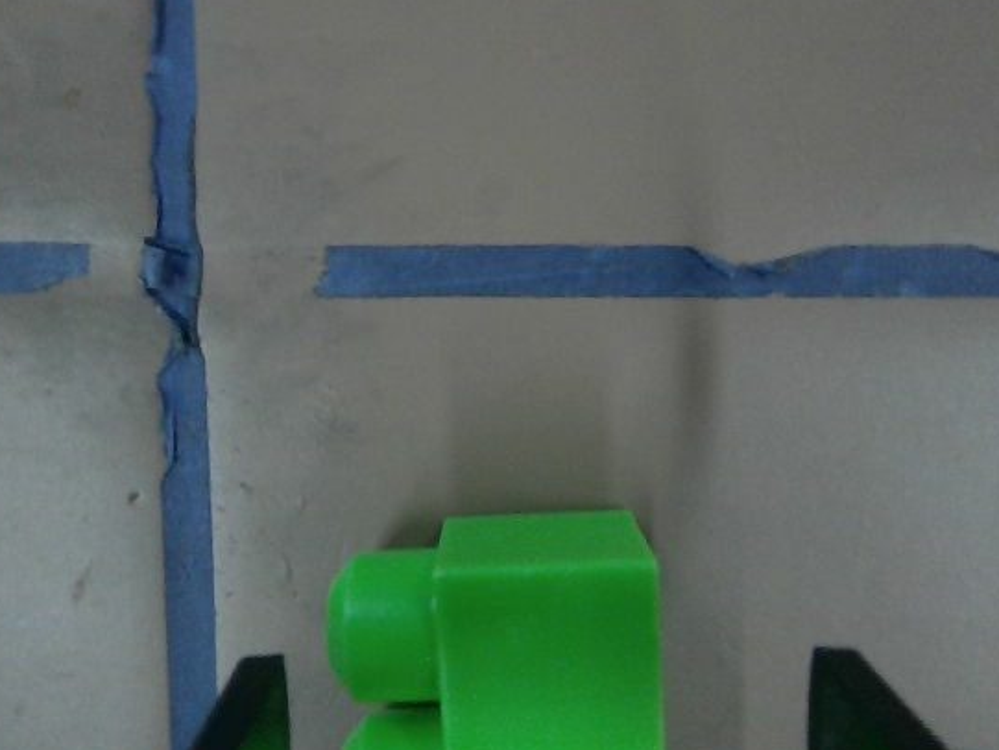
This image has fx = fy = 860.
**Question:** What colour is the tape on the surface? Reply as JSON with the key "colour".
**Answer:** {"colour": "blue"}

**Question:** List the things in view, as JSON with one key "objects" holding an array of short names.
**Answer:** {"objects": ["toy block", "tape strips", "gripper fingertips"]}

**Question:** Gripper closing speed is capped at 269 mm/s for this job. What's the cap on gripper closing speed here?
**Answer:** The gripper closing speed is capped at 269 mm/s.

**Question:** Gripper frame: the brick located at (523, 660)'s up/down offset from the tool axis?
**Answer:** up 10 mm

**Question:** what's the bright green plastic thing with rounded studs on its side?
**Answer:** a toy building block

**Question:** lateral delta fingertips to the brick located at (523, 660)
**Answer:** left 5 mm

